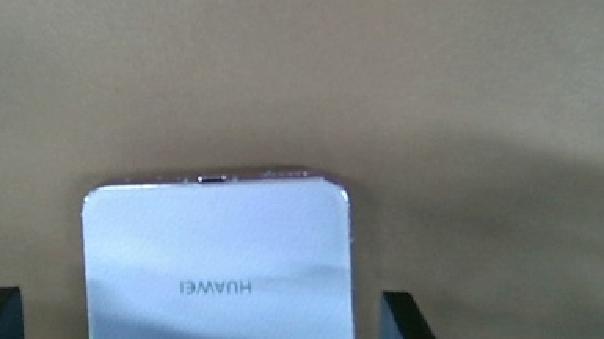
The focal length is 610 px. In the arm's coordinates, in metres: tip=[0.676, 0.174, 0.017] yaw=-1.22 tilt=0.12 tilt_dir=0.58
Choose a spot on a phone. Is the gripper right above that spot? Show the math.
Phone: pixel (220, 272)
Where the gripper would land: (209, 296)
Offset right in the image ≈ 0.004 m
Offset up in the image ≈ 0.007 m
Image right, in the arm's axes = (cos(yaw), sin(yaw)) = (cos(-1.22), sin(-1.22)) = (0.344, -0.939)
Image up, in the arm's axes = (-sin(yaw), cos(yaw)) = (0.939, 0.344)
Move = offset right · image right + offset up · image up = 0.004 · (0.344, -0.939) + 0.007 · (0.939, 0.344) = (0.008, -0.001) m
Target = tip + move = (0.676, 0.174) + (0.008, -0.001) = (0.684, 0.173) m
Length of the move = √(0.008² + (-0.001)²) = 0.008 m
Lined up (within 0.02 m)? 0.008 < 0.02, so yes
